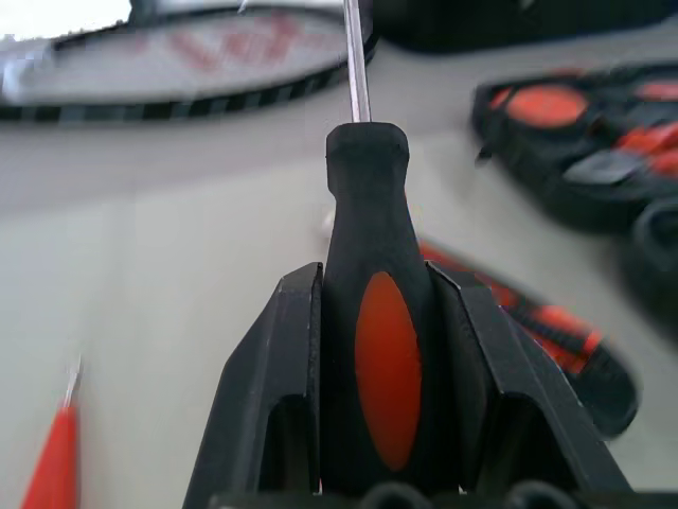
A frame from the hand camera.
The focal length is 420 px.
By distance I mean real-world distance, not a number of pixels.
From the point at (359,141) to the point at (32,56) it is 19 inches.
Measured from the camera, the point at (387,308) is 3 inches away.
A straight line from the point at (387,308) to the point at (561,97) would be 10 inches long.
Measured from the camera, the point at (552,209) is 9 inches away.
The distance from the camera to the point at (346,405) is 3 inches.
